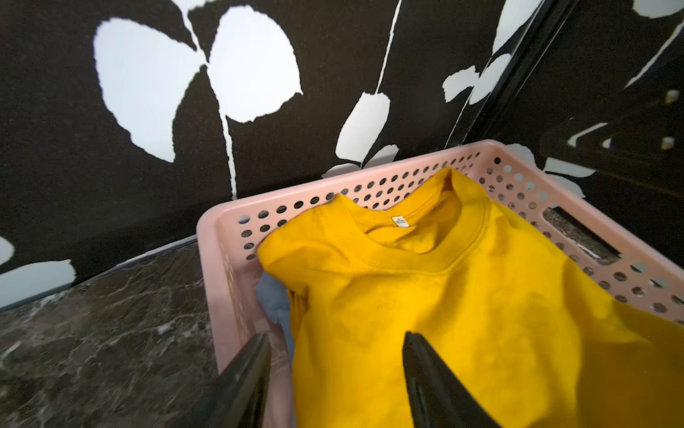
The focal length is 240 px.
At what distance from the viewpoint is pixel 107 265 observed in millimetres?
224

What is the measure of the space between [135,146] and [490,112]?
52.5 cm

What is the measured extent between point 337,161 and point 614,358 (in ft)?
0.979

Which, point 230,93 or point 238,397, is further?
point 230,93

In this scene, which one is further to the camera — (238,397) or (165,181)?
(165,181)

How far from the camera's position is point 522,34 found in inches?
14.35

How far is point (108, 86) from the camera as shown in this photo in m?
0.159

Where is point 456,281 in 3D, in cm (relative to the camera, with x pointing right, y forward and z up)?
(9.6, 19.1, -5.5)

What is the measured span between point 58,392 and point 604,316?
15.39 inches

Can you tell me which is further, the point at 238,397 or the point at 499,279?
the point at 499,279

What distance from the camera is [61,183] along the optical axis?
17.8 centimetres

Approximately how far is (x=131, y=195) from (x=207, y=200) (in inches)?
2.49

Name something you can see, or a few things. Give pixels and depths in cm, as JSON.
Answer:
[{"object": "mustard-yellow t-shirt", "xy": [444, 314], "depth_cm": 17.5}, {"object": "pink basket", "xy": [221, 222], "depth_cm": 17.3}]

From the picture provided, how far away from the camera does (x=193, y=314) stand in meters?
0.202

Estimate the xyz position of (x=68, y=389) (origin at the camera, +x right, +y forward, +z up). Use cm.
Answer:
(-18.0, 16.1, -11.5)

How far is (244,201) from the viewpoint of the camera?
0.184 metres

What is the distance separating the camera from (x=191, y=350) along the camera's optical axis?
0.185 metres

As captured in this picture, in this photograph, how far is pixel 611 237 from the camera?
20.8cm
